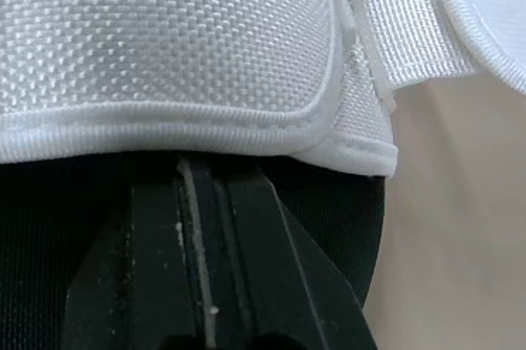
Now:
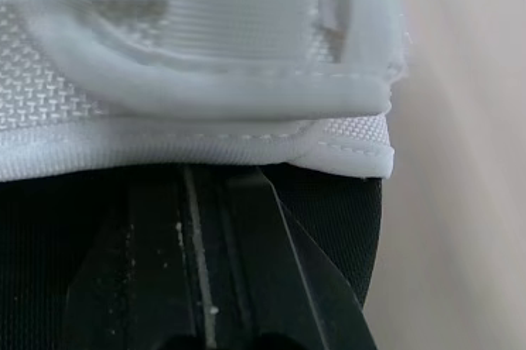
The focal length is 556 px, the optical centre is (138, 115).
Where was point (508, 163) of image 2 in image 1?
[505, 159]
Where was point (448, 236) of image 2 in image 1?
[445, 230]
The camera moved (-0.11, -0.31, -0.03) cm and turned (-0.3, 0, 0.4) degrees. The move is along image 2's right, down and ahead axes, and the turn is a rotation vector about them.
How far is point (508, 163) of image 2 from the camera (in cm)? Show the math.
In image 1: (505, 159)
Lens distortion: too large to triangulate
Depth ≈ 18.2 cm
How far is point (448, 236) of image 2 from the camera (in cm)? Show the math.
In image 1: (445, 230)
Lens distortion: small
Corrected for the turn = (445, 230) rotated by (0.3, 0, -0.4) degrees = (445, 225)
Parallax in y = 225 − 236 = -11 px
Pixels from centre = 225 − 115 = 110 px
Depth = (focal length × move down − pixels from centre × move ahead) / parallax = (556 × (-0.31) − 110 × (-0.03)) / (-11) = (-172.36 − (-3.3)) / (-11) = -169.06 / (-11) = 15.4 cm
